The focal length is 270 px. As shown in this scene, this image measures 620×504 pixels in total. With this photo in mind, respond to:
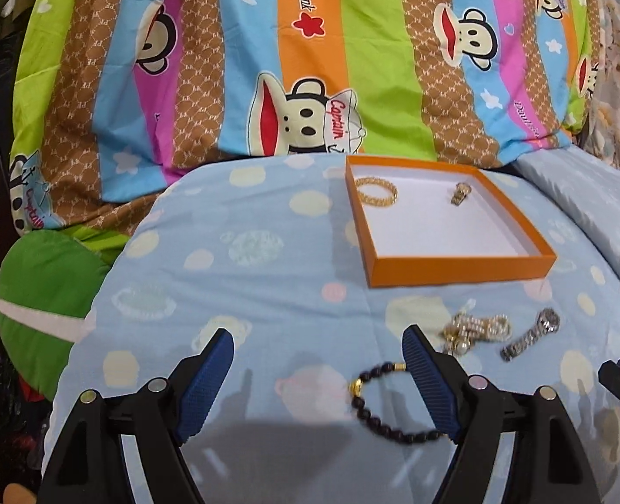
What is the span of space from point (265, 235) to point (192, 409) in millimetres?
207

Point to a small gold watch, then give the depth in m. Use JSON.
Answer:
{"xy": [460, 193], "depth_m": 0.316}

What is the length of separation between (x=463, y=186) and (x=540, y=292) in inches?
7.29

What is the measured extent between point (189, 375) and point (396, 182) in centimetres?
34.2

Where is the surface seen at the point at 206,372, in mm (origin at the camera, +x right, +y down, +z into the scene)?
(-36, 42, 82)

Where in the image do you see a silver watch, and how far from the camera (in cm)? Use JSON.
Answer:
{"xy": [531, 339], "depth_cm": 15.3}

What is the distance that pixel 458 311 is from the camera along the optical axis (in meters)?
0.189

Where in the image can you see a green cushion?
(46, 288)

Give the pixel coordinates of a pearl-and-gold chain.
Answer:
(476, 329)

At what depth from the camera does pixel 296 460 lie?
0.385 ft

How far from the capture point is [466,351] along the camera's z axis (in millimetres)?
160

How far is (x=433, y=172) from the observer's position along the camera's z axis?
0.352 metres

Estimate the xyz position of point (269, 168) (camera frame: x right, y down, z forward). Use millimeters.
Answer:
(-59, -122, 375)

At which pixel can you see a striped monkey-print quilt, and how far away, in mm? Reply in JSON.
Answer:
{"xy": [316, 69], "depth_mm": 420}

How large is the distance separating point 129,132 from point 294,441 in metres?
0.557

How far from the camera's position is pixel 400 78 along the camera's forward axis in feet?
1.404

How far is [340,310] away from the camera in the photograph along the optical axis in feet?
0.647

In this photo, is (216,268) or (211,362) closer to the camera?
(211,362)

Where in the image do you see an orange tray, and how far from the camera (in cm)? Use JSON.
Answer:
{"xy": [460, 270], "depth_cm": 19.9}

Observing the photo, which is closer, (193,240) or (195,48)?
(193,240)

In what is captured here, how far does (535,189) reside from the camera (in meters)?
0.371

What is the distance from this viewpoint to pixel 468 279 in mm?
206

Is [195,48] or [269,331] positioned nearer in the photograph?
[269,331]
